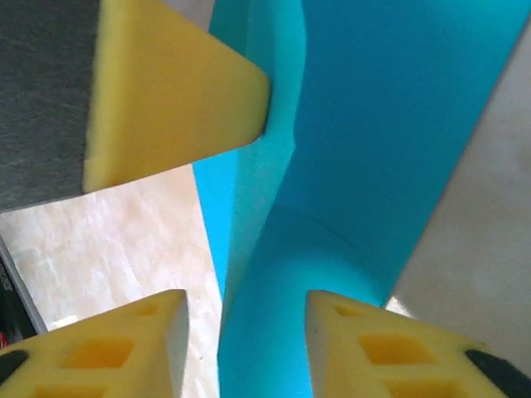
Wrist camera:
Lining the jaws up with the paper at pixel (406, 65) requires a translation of 3.8 cm right and 5.2 cm up.
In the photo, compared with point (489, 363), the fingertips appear higher.
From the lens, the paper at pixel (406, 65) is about 9.3 cm away.
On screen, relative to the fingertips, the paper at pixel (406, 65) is higher.
